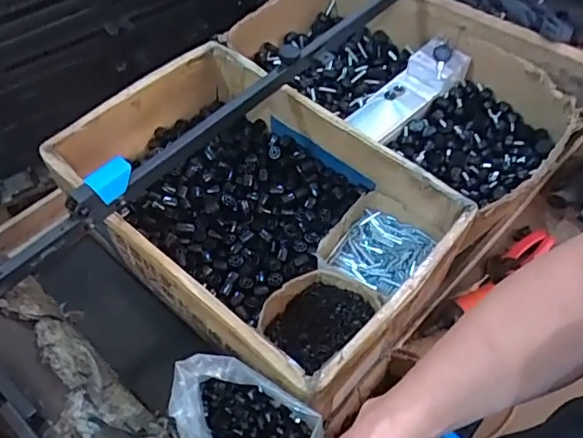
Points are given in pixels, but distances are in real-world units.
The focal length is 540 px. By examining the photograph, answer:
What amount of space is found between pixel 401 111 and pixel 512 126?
19.9cm

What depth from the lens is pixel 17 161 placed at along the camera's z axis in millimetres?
1691

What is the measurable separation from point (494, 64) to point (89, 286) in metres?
0.84

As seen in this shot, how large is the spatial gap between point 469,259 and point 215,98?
53.7 centimetres

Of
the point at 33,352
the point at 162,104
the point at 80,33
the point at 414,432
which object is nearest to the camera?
the point at 414,432

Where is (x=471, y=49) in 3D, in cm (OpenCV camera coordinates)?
(33.2, -31.3, 100.7)

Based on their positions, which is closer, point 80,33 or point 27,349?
point 27,349

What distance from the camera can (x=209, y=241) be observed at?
848mm

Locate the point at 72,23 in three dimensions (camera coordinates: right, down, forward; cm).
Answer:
(-61.2, -54.5, 152.0)

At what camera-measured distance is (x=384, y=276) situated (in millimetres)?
811

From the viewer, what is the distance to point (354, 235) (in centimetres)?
86.3

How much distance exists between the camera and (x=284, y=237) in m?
0.86

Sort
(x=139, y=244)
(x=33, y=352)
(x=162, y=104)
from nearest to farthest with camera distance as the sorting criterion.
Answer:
(x=33, y=352) < (x=139, y=244) < (x=162, y=104)

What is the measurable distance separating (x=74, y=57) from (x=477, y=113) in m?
1.17

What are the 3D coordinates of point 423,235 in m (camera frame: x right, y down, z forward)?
(0.202, 0.025, 0.834)

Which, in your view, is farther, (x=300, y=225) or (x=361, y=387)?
(x=300, y=225)

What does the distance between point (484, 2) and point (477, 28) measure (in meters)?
0.07

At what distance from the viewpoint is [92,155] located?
0.84 meters

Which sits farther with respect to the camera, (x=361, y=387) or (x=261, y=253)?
(x=261, y=253)

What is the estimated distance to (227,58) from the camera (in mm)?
939

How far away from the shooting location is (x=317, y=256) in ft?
2.60

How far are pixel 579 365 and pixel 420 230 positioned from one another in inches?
16.64

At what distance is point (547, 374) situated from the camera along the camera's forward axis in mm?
424
